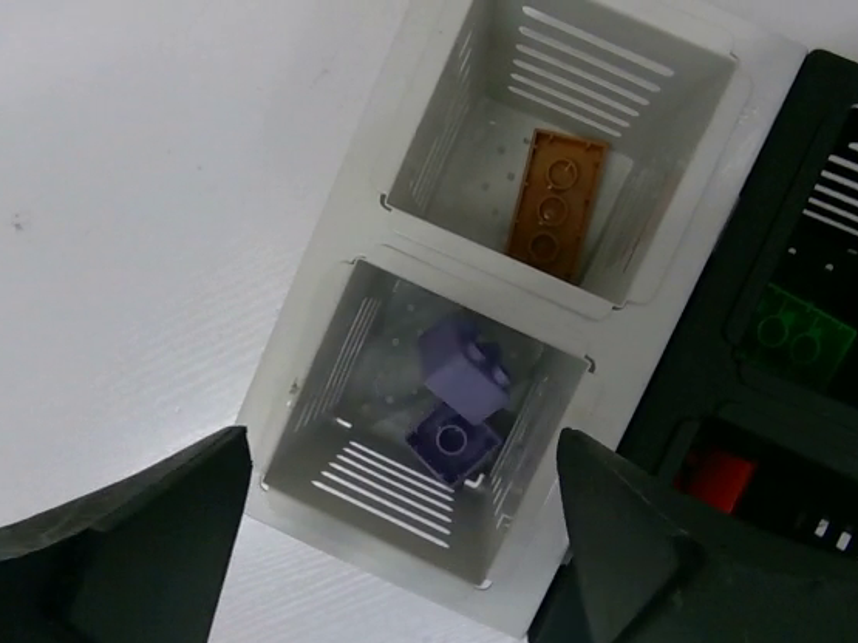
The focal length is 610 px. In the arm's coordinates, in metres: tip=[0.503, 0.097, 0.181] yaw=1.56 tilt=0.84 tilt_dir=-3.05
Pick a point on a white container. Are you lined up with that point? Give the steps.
White container: at (357, 261)
Going straight down, the gripper lands at: (444, 402)
Error right in the picture ≈ -0.018 m
Error up in the picture ≈ 0.048 m
Picture right, in the arm's axes = (cos(yaw), sin(yaw)) = (cos(1.56), sin(1.56)) = (0.011, 1.000)
Picture up, in the arm's axes = (-sin(yaw), cos(yaw)) = (-1.000, 0.011)
Move = error right * picture right + error up * picture up = -0.018 * (0.011, 1.000) + 0.048 * (-1.000, 0.011) = (-0.048, -0.017) m
Goal = tip + move = (0.503, 0.097) + (-0.048, -0.017) = (0.455, 0.080) m
Length of the move = sqrt((-0.048)^2 + (-0.017)^2) = 0.051 m
Lined up (within 0.02 m)? 0.051 >= 0.02, so no
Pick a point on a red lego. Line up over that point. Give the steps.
Red lego: at (713, 475)
Going straight down, the gripper lands at: (444, 402)
Error right in the picture ≈ 0.103 m
Error up in the picture ≈ -0.024 m
Picture right, in the arm's axes = (cos(yaw), sin(yaw)) = (cos(1.56), sin(1.56)) = (0.011, 1.000)
Picture up, in the arm's axes = (-sin(yaw), cos(yaw)) = (-1.000, 0.011)
Move = error right * picture right + error up * picture up = 0.103 * (0.011, 1.000) + (-0.024) * (-1.000, 0.011) = (0.025, 0.103) m
Goal = tip + move = (0.503, 0.097) + (0.025, 0.103) = (0.528, 0.200) m
Length of the move = sqrt(0.025^2 + 0.103^2) = 0.106 m
Lined up to begin with (within 0.02 m)? 0.106 >= 0.02, so no
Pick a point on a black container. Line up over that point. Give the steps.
Black container: at (690, 356)
Going straight down, the gripper lands at: (444, 402)
Error right in the picture ≈ 0.078 m
Error up in the picture ≈ 0.021 m
Picture right, in the arm's axes = (cos(yaw), sin(yaw)) = (cos(1.56), sin(1.56)) = (0.011, 1.000)
Picture up, in the arm's axes = (-sin(yaw), cos(yaw)) = (-1.000, 0.011)
Move = error right * picture right + error up * picture up = 0.078 * (0.011, 1.000) + 0.021 * (-1.000, 0.011) = (-0.020, 0.078) m
Goal = tip + move = (0.503, 0.097) + (-0.020, 0.078) = (0.483, 0.175) m
Length of the move = sqrt((-0.020)^2 + 0.078^2) = 0.081 m
Lined up to begin with (within 0.02 m)? 0.081 >= 0.02, so no
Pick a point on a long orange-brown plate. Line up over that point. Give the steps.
Long orange-brown plate: at (555, 203)
Going straight down, the gripper lands at: (444, 402)
Error right in the picture ≈ 0.047 m
Error up in the picture ≈ 0.087 m
Picture right, in the arm's axes = (cos(yaw), sin(yaw)) = (cos(1.56), sin(1.56)) = (0.011, 1.000)
Picture up, in the arm's axes = (-sin(yaw), cos(yaw)) = (-1.000, 0.011)
Move = error right * picture right + error up * picture up = 0.047 * (0.011, 1.000) + 0.087 * (-1.000, 0.011) = (-0.086, 0.048) m
Goal = tip + move = (0.503, 0.097) + (-0.086, 0.048) = (0.417, 0.145) m
Length of the move = sqrt((-0.086)^2 + 0.048^2) = 0.098 m
Lined up to begin with (within 0.02 m)? 0.098 >= 0.02, so no
